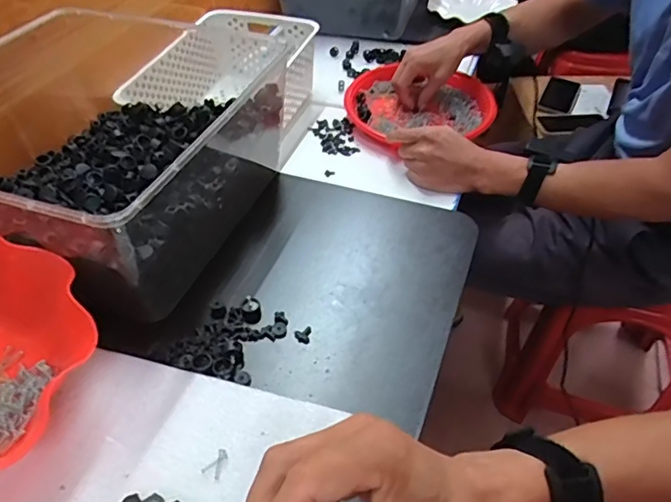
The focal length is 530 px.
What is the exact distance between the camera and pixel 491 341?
4.924 feet

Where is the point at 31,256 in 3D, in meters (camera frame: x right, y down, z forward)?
(-0.237, 0.004, 0.413)

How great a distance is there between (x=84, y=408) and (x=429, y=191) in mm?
533

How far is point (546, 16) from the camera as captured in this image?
0.929 metres

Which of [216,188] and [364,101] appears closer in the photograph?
[216,188]

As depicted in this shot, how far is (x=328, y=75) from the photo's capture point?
100.5 centimetres

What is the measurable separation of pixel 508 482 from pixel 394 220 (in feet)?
1.017

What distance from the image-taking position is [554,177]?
0.684 m

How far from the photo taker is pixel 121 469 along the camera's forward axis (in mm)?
365

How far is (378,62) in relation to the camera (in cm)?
106.1

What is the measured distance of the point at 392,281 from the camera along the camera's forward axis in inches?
19.54

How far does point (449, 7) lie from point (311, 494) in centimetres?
141.1

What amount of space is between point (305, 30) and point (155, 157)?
1.558ft

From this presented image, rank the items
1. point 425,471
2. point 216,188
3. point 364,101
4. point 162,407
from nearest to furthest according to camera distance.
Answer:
point 425,471 → point 162,407 → point 216,188 → point 364,101

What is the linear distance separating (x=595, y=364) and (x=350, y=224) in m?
1.136

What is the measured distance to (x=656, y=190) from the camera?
0.630 metres

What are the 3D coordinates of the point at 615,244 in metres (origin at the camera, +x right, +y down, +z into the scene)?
(0.448, -0.010, 0.846)

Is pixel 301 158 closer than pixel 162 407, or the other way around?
pixel 162 407

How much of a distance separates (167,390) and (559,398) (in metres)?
0.961

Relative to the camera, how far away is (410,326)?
1.515 feet

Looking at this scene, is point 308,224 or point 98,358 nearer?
point 98,358

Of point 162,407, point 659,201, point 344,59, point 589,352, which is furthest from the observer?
point 589,352

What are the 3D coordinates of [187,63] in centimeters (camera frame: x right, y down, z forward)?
(-25.1, -31.8, 89.9)
